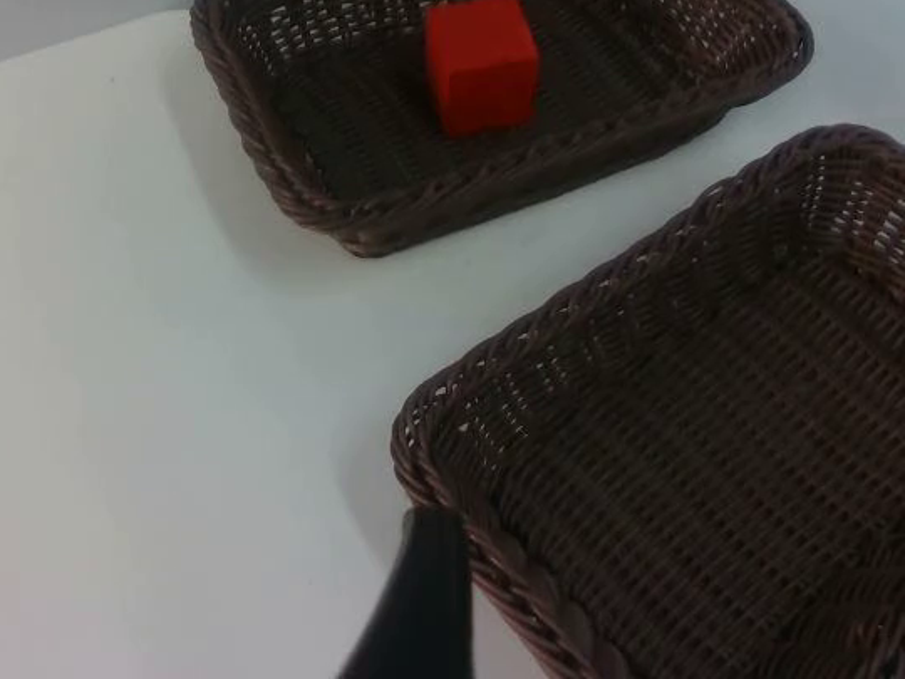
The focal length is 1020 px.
<question>The red cube less wide than 0.1 m? Reply YES or NO.</question>
<answer>YES.</answer>
<question>camera to the red cube distance pls
In m, please. Number only.</question>
<answer>0.528</answer>
